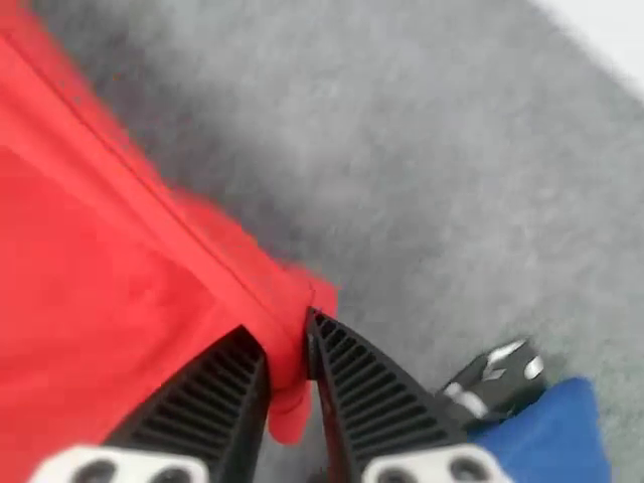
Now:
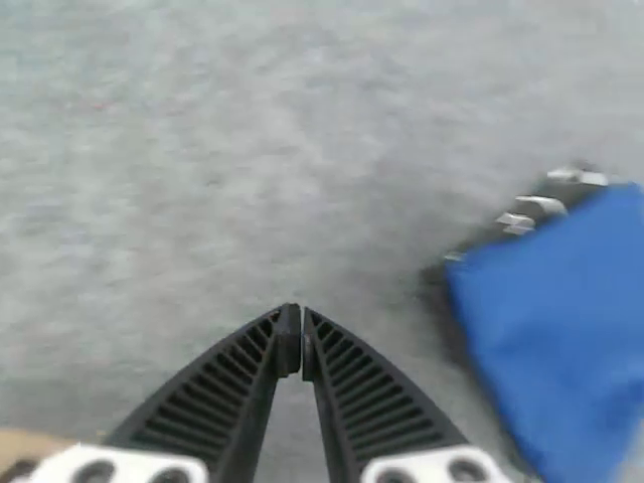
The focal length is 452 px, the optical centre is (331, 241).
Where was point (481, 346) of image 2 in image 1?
out of view
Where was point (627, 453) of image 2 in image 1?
out of view
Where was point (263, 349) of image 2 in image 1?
on the gripper
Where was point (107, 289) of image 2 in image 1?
out of view
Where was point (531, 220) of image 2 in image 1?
hidden
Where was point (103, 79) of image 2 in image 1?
out of view
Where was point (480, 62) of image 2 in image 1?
[404, 222]
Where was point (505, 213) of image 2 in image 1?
hidden
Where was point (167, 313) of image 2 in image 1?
out of view
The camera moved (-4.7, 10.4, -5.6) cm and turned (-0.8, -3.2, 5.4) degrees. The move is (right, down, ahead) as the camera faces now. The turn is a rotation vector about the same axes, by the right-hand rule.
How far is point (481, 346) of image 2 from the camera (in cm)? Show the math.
Match in image 1: out of view, so can't triangulate
Estimated depth ≈ 25.5 cm
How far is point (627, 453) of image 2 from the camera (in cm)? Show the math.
Match in image 1: out of view, so can't triangulate
Estimated depth ≈ 26.1 cm
